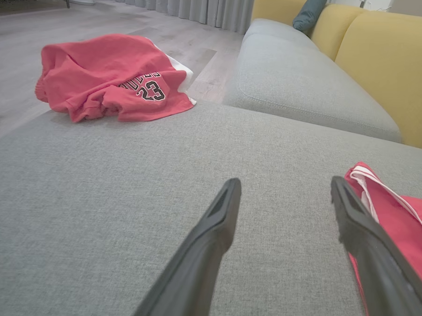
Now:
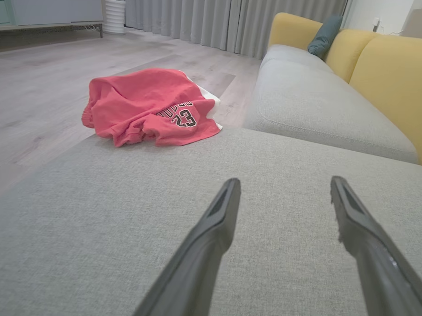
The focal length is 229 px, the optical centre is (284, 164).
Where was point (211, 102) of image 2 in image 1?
[182, 74]
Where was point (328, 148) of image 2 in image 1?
[310, 125]
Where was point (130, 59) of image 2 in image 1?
[100, 32]
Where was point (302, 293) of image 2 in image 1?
[276, 275]
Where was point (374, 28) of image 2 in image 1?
[361, 4]
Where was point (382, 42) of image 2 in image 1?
[369, 18]
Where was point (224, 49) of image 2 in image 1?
[204, 22]
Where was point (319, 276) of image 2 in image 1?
[295, 257]
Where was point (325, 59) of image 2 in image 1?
[310, 35]
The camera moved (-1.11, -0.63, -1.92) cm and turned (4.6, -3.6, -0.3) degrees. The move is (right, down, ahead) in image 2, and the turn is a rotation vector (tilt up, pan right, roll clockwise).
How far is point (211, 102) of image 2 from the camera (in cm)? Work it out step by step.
Same point in image 1: (182, 74)
Lens distortion: small
Without the rotation = (182, 74) rotated by (-4.6, 3.6, 0.3) degrees = (202, 96)
Disparity in x = 202 - 211 = -9 px, too small to triangulate
Depth by eye ~ 41.4 cm
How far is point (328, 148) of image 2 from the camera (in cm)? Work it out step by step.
Same point in image 1: (310, 125)
Lens distortion: small
Without the rotation = (310, 125) rotated by (-4.6, 3.6, 0.3) degrees = (325, 144)
Disparity in y = 144 - 148 = -4 px, too small to triangulate
Depth by eye ~ 48.9 cm
